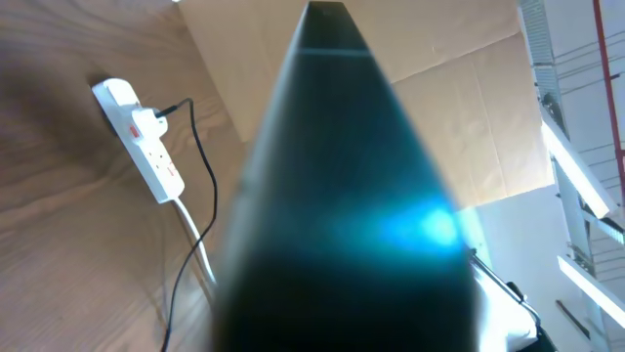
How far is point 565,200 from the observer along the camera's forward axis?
317.5cm

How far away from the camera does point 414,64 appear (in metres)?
0.79

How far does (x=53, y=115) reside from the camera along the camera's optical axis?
39.6 cm

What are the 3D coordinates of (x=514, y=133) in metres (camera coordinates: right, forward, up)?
(0.513, 0.811, 0.110)

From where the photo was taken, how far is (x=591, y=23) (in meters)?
2.44

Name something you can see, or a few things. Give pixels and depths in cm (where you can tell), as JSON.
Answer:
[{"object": "cardboard panel", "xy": [459, 108], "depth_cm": 81.1}, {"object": "white socket", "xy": [142, 142], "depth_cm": 48.1}, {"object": "phone", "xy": [341, 204]}, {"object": "thick white cord", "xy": [206, 263]}]

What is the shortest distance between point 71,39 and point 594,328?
4946 mm

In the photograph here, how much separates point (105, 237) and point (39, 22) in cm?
30.2

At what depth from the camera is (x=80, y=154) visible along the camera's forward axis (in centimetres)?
41.4

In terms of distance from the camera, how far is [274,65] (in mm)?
852

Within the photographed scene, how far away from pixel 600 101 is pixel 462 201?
2700mm

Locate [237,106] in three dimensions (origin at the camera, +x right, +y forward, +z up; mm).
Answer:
(-220, 904, 199)

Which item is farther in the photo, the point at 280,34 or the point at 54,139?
the point at 280,34

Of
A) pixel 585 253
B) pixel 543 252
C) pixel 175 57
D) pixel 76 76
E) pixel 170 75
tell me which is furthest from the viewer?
pixel 543 252

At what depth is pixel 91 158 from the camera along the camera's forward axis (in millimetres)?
428

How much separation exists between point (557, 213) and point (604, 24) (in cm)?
178.3

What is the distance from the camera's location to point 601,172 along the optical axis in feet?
9.15
